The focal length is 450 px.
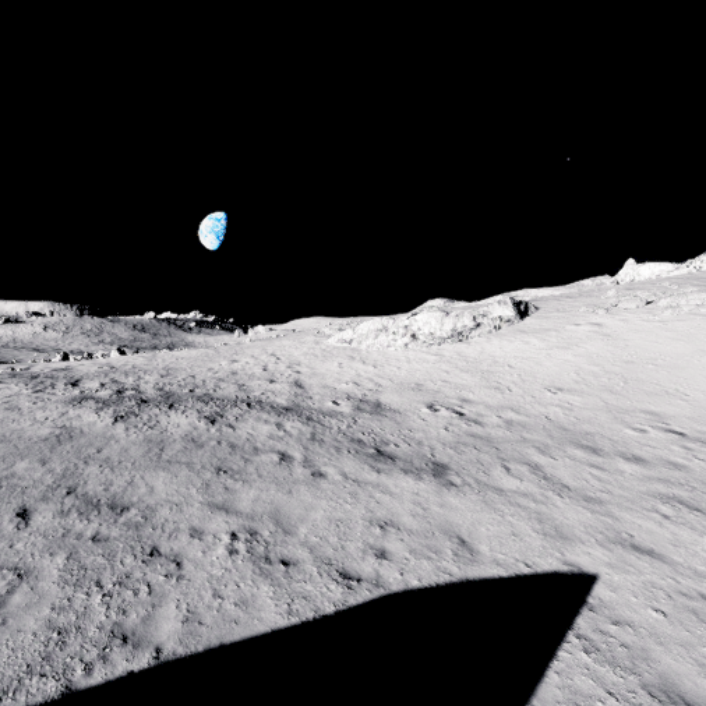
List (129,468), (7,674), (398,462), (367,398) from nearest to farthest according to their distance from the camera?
(7,674) < (129,468) < (398,462) < (367,398)

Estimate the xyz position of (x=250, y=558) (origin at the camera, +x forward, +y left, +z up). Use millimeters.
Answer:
(9308, 2145, -4281)

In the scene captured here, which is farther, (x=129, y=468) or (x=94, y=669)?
(x=129, y=468)

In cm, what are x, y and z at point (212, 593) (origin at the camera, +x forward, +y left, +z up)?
(821, 259, -442)

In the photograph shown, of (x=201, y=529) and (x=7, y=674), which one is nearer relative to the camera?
(x=7, y=674)

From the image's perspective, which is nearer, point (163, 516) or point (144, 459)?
point (163, 516)

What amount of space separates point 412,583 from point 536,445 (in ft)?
29.3

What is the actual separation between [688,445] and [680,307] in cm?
1682

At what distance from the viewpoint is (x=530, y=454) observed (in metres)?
15.4

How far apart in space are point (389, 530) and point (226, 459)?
6039 millimetres

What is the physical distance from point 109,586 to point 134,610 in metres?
0.88

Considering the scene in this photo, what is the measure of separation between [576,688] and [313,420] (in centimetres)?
1279

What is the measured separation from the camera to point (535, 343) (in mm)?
28226

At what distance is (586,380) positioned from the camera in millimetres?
21879

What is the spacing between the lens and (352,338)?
35.4 m

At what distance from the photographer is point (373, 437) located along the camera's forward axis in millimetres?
16695

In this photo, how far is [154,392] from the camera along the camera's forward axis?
76.8 feet

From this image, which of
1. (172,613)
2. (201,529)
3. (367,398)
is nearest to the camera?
(172,613)

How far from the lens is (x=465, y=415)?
19058 millimetres

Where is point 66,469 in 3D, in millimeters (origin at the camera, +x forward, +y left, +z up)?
(12570, 8184, -3324)

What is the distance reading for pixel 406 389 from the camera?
2301 cm

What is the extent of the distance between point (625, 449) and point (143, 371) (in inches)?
1171

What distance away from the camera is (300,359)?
108 ft
